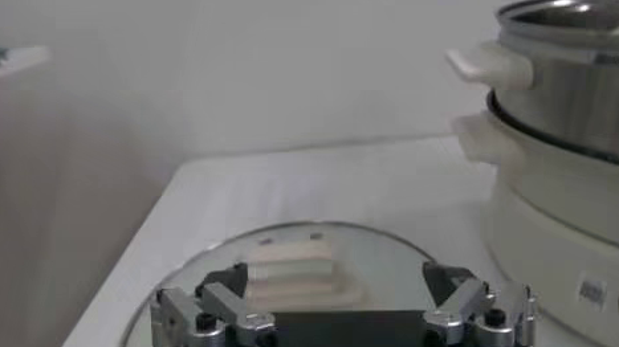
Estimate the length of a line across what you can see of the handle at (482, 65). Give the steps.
Physical size ≈ 5.3 cm
Edges: (452, 65), (532, 65)
Apparent size = 532 - 452 = 80 px
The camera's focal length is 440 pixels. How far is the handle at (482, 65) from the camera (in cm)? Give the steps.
Distance from the camera = focal length * physical size / apparent size = 440 * 5.3 / 80 = 29.1 cm
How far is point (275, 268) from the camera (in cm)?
35.4
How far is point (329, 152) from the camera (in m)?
0.674
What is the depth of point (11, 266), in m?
0.797
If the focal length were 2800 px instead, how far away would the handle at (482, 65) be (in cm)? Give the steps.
Distance from the camera = focal length * physical size / apparent size = 2800 * 5.3 / 80 = 185.5 cm
